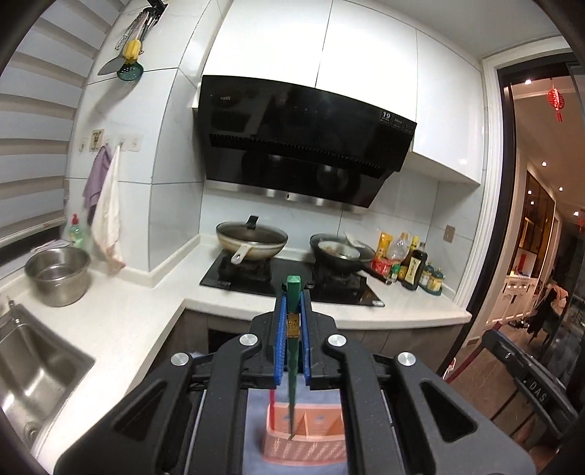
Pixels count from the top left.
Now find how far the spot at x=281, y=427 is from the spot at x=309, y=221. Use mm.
1057
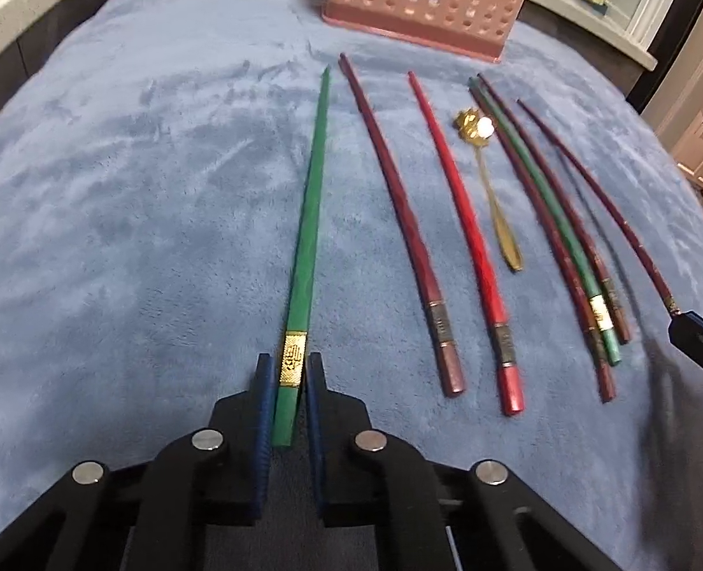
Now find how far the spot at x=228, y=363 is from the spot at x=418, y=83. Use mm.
230
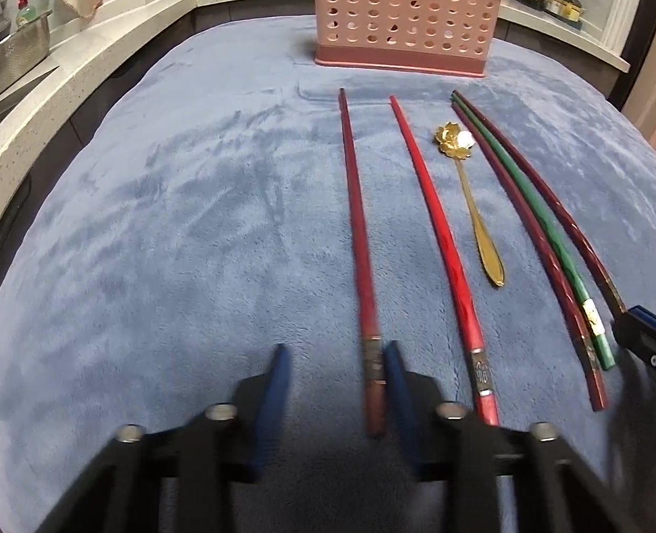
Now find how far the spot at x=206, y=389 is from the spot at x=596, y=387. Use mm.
177
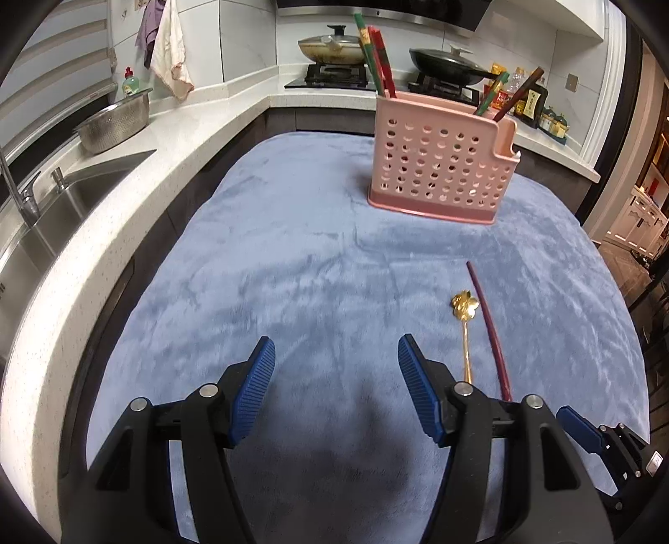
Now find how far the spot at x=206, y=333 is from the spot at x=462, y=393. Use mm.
197
